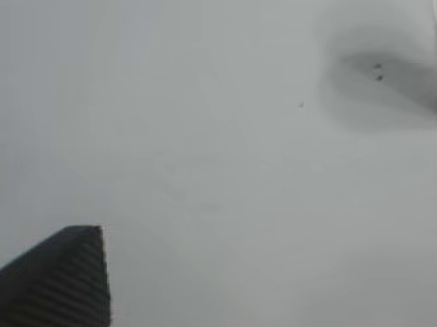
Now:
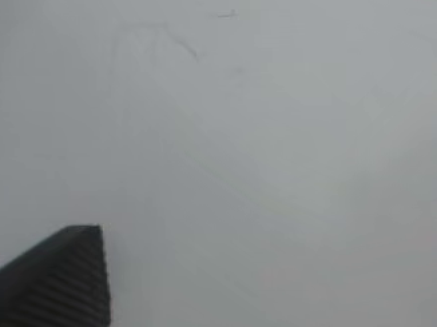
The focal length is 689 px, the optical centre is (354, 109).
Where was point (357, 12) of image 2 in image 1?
[302, 152]
